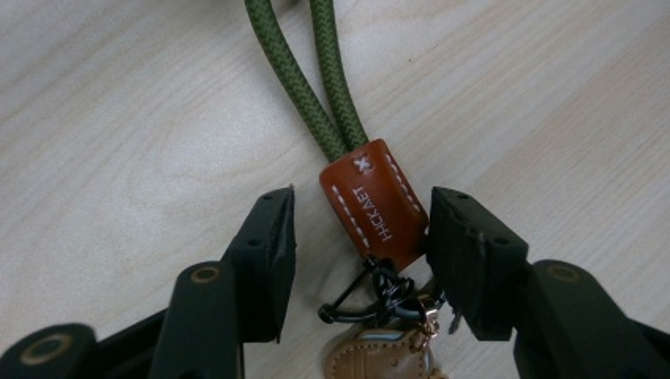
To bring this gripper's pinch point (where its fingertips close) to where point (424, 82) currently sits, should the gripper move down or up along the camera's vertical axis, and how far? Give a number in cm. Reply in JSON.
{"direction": "up", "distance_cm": 4.4}

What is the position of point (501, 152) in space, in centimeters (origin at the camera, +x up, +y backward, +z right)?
(1.3, -12.0, 5.9)

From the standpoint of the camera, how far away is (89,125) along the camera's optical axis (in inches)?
4.11

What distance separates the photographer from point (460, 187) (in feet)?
0.388

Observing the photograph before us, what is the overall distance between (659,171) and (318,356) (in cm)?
14.2

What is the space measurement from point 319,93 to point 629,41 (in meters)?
0.116

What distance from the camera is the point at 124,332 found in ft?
0.197

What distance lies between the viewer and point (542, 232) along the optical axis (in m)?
0.122

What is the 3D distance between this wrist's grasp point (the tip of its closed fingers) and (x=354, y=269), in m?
0.019

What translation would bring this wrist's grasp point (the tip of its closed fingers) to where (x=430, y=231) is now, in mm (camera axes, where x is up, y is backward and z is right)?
(-5, 8, 20)

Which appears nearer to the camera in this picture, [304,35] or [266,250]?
[266,250]

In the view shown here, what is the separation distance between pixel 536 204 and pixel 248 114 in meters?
0.104

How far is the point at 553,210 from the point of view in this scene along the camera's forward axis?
122mm

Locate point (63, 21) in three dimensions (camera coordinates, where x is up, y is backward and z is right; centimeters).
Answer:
(5.1, -10.3, -8.2)

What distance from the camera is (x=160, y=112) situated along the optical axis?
0.107 meters

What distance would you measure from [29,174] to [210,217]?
0.055 m

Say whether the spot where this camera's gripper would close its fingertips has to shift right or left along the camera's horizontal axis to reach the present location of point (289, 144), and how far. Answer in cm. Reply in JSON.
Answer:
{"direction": "left", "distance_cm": 2.4}

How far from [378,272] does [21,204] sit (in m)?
0.109

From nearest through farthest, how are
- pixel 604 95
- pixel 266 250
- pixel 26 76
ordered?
1. pixel 266 250
2. pixel 26 76
3. pixel 604 95

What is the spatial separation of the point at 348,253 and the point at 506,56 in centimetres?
8.8

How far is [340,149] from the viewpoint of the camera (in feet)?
0.339

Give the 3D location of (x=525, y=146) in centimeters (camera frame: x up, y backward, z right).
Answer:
(1.6, -12.1, 6.8)

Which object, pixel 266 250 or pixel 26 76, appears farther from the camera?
pixel 26 76

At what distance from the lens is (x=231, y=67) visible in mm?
109

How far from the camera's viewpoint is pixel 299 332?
0.112 m

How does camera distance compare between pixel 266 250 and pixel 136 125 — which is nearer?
pixel 266 250

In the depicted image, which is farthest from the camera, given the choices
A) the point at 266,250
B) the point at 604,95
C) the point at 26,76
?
the point at 604,95
